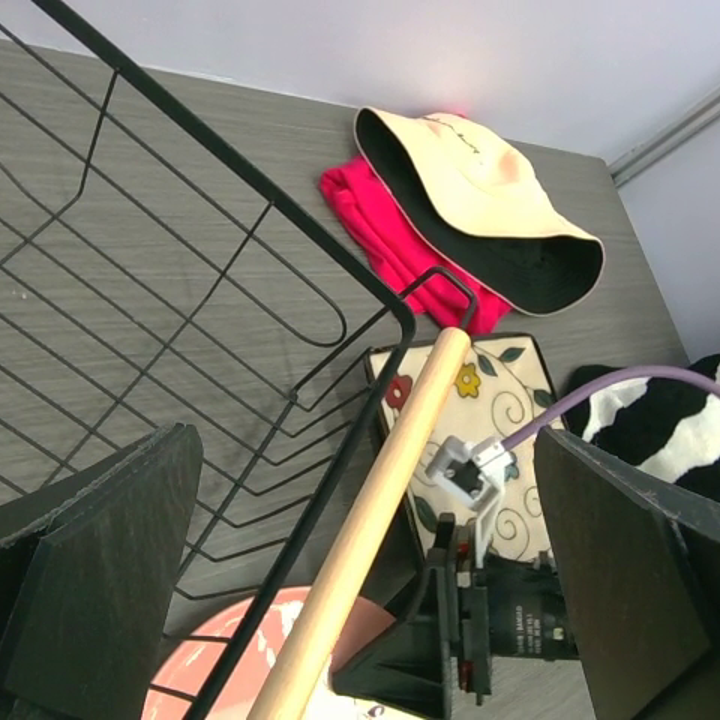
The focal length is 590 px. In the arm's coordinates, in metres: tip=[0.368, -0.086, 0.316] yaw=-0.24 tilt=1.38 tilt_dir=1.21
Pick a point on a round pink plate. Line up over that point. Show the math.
Round pink plate: at (186, 671)
Going straight down, the gripper lands at: (141, 572)
Gap right in the image ≈ 0.037 m
Gap up in the image ≈ -0.057 m
Image right, in the arm's axes = (cos(yaw), sin(yaw)) = (cos(-0.24), sin(-0.24)) = (0.971, -0.238)
Image up, in the arm's axes = (-sin(yaw), cos(yaw)) = (0.238, 0.971)
Move = gap right × image right + gap up × image up = 0.037 × (0.971, -0.238) + (-0.057) × (0.238, 0.971) = (0.022, -0.064) m
Goal = tip + move = (0.368, -0.086) + (0.022, -0.064) = (0.390, -0.150) m
Length of the move = √(0.022² + (-0.064)²) = 0.068 m
Lined up already (within 0.02 m)? 0.068 ≥ 0.02, so no
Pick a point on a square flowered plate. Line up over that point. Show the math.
Square flowered plate: at (503, 386)
Going straight down, the gripper lands at: (141, 572)
Gap right in the image ≈ 0.291 m
Gap up in the image ≈ 0.179 m
Image right, in the arm's axes = (cos(yaw), sin(yaw)) = (cos(-0.24), sin(-0.24)) = (0.971, -0.238)
Image up, in the arm's axes = (-sin(yaw), cos(yaw)) = (0.238, 0.971)
Move = gap right × image right + gap up × image up = 0.291 × (0.971, -0.238) + 0.179 × (0.238, 0.971) = (0.325, 0.105) m
Goal = tip + move = (0.368, -0.086) + (0.325, 0.105) = (0.693, 0.019) m
Length of the move = √(0.325² + 0.105²) = 0.342 m
Lined up already (within 0.02 m)? 0.342 ≥ 0.02, so no
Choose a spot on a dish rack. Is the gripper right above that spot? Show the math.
Dish rack: at (93, 291)
Going straight down, the gripper lands at: (141, 572)
Gap right in the image ≈ -0.065 m
Gap up in the image ≈ 0.190 m
Image right, in the arm's axes = (cos(yaw), sin(yaw)) = (cos(-0.24), sin(-0.24)) = (0.971, -0.238)
Image up, in the arm's axes = (-sin(yaw), cos(yaw)) = (0.238, 0.971)
Move = gap right × image right + gap up × image up = -0.065 × (0.971, -0.238) + 0.190 × (0.238, 0.971) = (-0.018, 0.200) m
Goal = tip + move = (0.368, -0.086) + (-0.018, 0.200) = (0.350, 0.114) m
Length of the move = √((-0.018)² + 0.200²) = 0.201 m
Lined up (within 0.02 m)? 0.201 ≥ 0.02, so no
